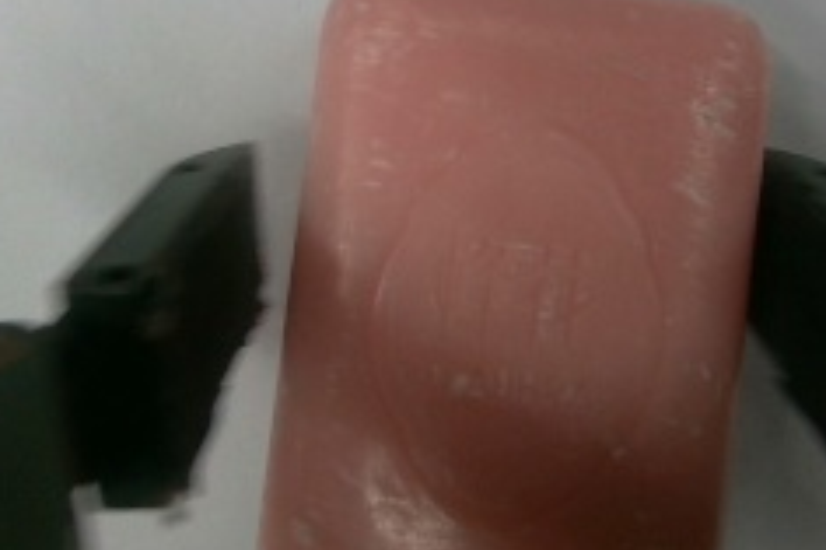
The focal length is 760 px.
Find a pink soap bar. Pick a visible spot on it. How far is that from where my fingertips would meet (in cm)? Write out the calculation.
Where the fingertips would meet: at (482, 208), depth ≈ 11.2 cm
Pink soap bar: at (512, 331), depth ≈ 7.2 cm
Ahead = object depth - fingertip depth = 7.2 - 11.2 = -4.0 cm
Right of the fingertips ≈ 0.0 cm
Down from the fingertips ≈ 0.9 cm
Straight-line distance = √(ahead² + right² + down²) = √((-4.0)² + 0.0² + 0.9²) = 4.1 cm
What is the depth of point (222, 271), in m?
0.081
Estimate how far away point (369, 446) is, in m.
0.072
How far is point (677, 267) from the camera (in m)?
0.071
